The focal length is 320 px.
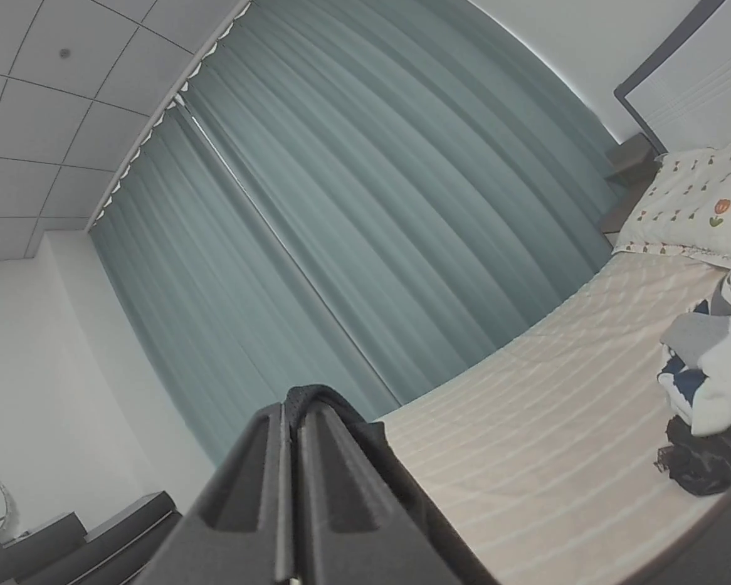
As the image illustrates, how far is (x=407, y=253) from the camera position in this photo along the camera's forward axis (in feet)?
5.54

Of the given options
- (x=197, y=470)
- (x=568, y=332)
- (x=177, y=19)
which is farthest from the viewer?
(x=197, y=470)

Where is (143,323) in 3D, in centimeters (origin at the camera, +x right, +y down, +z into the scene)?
(-179.9, 31.9, 228.6)

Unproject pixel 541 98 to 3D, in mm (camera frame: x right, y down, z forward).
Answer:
(921, -897, 1390)

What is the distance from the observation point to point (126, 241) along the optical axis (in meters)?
2.21

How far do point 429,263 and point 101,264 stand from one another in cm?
278.3

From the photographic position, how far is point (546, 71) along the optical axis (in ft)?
4.42

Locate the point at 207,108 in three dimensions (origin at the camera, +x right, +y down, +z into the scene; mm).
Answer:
(-1051, -1262, 1816)

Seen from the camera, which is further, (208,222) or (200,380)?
(200,380)

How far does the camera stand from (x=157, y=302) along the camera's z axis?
2.21 m

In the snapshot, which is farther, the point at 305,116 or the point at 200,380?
the point at 200,380

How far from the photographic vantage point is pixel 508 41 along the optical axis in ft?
4.43

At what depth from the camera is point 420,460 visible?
3.184 feet

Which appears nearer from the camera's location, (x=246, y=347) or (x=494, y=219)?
(x=494, y=219)

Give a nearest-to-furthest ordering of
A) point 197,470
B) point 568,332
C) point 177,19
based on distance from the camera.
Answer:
point 568,332, point 177,19, point 197,470

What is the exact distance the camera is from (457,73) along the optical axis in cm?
145.4

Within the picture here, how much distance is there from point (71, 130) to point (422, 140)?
2308mm

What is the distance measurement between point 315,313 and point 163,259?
1288mm

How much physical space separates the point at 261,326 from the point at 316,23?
1936 mm

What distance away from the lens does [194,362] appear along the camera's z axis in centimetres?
219.8

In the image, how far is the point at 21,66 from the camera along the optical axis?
0.83 metres

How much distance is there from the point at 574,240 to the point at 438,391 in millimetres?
951

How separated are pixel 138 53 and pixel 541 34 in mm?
2305
